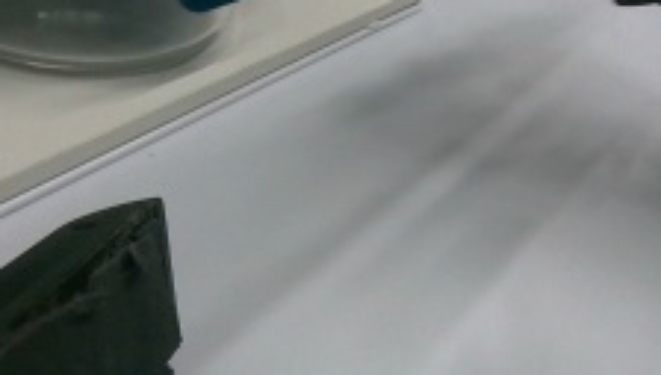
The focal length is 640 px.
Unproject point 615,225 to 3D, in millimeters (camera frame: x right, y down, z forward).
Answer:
(130, 17, 276)

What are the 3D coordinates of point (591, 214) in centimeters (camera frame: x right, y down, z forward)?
(12.0, 1.2, 27.9)

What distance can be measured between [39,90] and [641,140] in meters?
0.29

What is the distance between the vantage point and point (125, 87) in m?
0.27

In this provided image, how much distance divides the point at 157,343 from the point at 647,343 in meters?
0.21

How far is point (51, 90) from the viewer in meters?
0.26

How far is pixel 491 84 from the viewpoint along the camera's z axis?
0.35 m

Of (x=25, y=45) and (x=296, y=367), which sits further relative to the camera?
(x=25, y=45)

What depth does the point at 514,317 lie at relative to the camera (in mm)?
228

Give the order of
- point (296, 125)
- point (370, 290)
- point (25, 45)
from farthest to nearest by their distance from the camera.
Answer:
point (296, 125) > point (25, 45) > point (370, 290)

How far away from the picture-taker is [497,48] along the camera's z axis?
38.0 cm

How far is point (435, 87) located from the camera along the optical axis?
1.102 feet

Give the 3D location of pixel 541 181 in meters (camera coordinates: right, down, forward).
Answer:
(0.100, -0.003, 0.292)

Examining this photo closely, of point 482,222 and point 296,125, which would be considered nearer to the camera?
point 482,222

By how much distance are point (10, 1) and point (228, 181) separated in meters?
0.10

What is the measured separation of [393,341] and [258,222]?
2.67 inches

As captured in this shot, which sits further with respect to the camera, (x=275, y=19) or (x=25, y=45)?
(x=275, y=19)

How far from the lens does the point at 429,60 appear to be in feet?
1.16

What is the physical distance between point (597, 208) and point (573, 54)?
0.15 m

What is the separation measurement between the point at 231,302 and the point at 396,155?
10.8 centimetres

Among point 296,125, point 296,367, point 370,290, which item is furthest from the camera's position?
point 296,125

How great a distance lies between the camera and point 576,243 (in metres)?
0.26

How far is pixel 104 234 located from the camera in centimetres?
7.4
